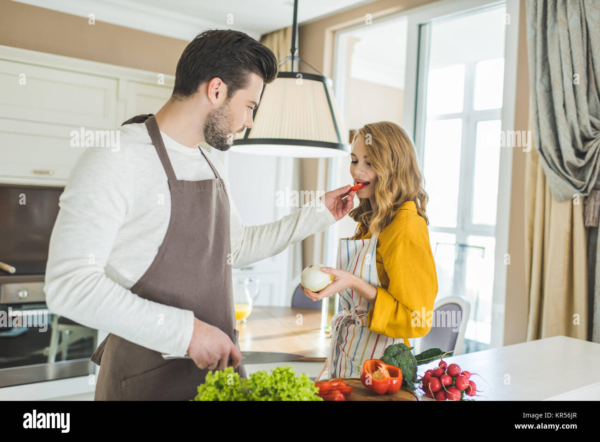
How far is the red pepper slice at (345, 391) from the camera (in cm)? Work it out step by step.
Edges: (335, 389), (353, 389)
Real size ~ 4.3 cm
Size in the image = 353 - 335 = 18 px
Focal length ~ 480 px
Depth = focal length * real size / size in the image = 480 * 4.3 / 18 = 114.7 cm
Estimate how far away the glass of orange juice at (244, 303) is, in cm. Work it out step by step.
Edges: (244, 278), (244, 322)
Real size ~ 23.1 cm
Size in the image = 322 - 278 = 44 px
Depth = focal length * real size / size in the image = 480 * 23.1 / 44 = 252.0 cm
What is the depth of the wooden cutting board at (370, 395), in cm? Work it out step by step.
Edges: (345, 397), (417, 397)
Real size ~ 17.5 cm
Size in the image = 417 - 345 = 72 px
Depth = focal length * real size / size in the image = 480 * 17.5 / 72 = 116.7 cm
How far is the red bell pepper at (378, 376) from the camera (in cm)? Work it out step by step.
Edges: (360, 377), (402, 377)
Real size ~ 10.4 cm
Size in the image = 402 - 360 = 42 px
Depth = focal length * real size / size in the image = 480 * 10.4 / 42 = 118.9 cm
